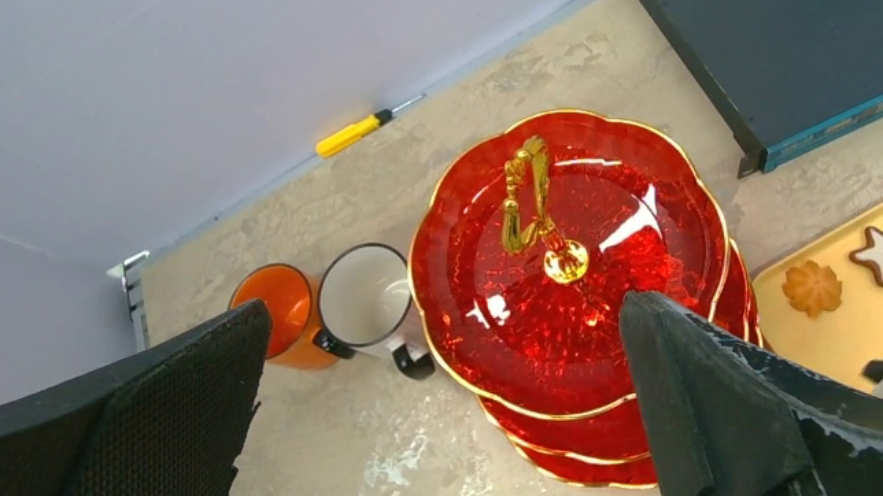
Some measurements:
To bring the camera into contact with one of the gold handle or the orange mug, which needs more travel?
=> The orange mug.
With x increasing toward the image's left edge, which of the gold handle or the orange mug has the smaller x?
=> The gold handle.
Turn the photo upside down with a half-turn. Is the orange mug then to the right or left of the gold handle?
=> Right.
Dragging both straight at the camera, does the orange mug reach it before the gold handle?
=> No.
